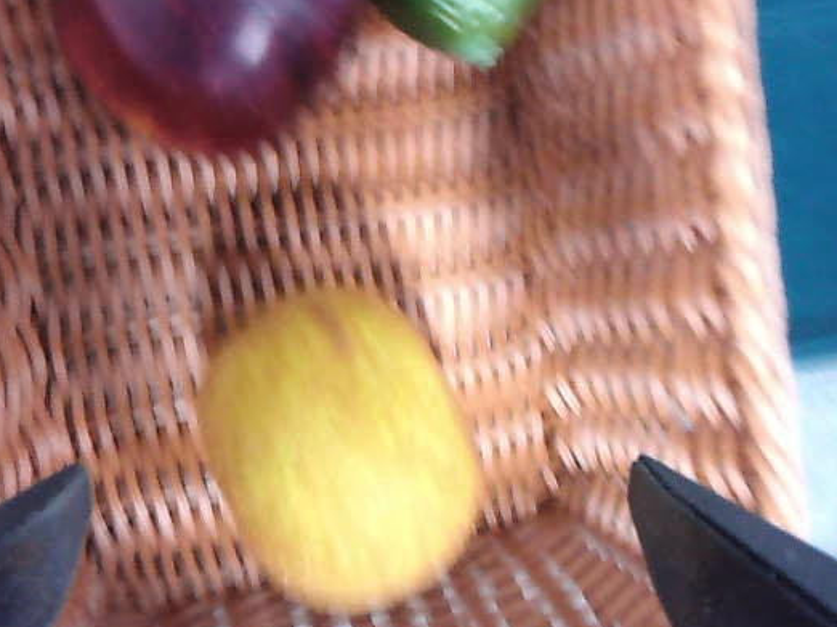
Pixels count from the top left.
If the dark red-purple fruit at [212, 18] must leave the photo by the nearest side, which way does it travel, left or right?
left
Using the usual image convention with the origin at the top-left corner, which has a greater row index: the dark red-purple fruit at [212, 18] or the golden oval fruit at [337, 448]?
the golden oval fruit
